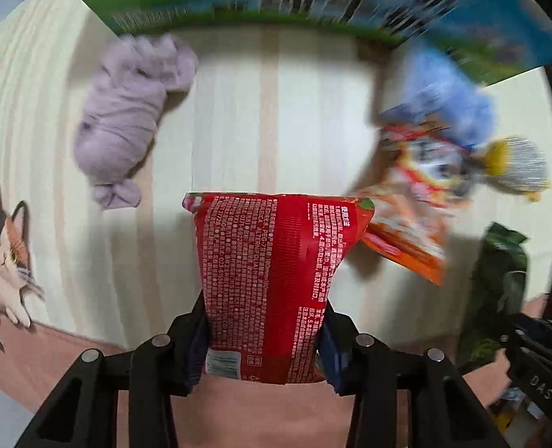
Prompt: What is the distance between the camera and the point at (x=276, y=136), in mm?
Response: Its depth is about 136 mm.

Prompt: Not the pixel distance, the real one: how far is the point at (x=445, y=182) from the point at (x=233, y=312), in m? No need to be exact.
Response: Looks like 0.13 m.

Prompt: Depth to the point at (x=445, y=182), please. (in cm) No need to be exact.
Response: Its depth is about 12 cm.

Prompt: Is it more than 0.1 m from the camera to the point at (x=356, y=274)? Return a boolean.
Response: True

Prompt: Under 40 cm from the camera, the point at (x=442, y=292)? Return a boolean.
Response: True

